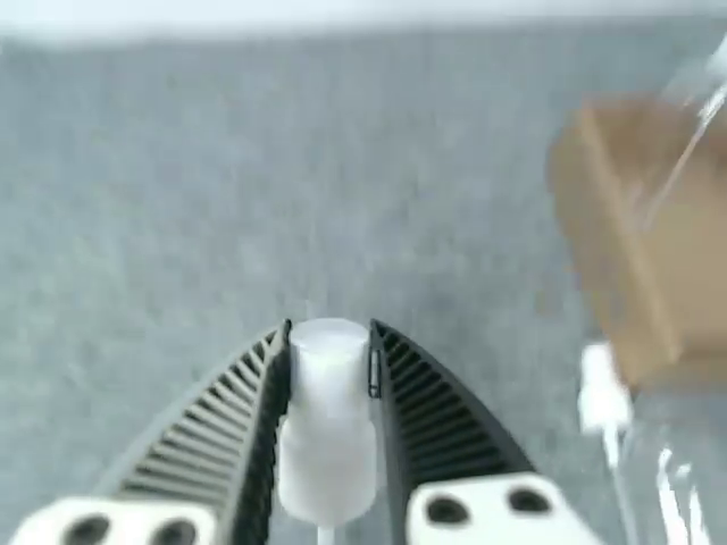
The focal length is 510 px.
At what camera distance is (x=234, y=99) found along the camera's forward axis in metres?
0.393

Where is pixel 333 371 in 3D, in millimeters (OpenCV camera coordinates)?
(-7, 23, 121)

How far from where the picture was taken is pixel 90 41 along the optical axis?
38.7 cm

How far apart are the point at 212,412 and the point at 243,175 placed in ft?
0.912

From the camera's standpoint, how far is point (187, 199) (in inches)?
13.47

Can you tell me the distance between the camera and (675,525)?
236 mm

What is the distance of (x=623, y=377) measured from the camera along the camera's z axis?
0.864 feet

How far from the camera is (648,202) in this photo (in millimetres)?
340

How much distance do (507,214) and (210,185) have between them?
7.85 inches

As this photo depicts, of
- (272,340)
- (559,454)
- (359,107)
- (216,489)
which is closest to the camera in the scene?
(216,489)

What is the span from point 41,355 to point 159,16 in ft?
0.835

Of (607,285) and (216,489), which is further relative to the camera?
(607,285)

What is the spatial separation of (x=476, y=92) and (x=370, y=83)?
8.3cm

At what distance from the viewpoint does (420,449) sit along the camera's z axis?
9.1cm

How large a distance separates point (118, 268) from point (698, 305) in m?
0.346

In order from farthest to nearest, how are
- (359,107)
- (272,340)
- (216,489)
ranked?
(359,107) > (272,340) > (216,489)

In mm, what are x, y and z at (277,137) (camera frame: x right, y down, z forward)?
(-61, -99, 372)

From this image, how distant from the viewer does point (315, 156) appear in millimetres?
363

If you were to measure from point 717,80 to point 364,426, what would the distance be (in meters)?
0.440

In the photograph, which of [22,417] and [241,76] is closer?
[22,417]

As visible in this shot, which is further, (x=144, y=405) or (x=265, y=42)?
(x=265, y=42)

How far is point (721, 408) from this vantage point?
0.870 ft

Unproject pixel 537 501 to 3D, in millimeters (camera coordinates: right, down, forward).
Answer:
(27, 34, 78)
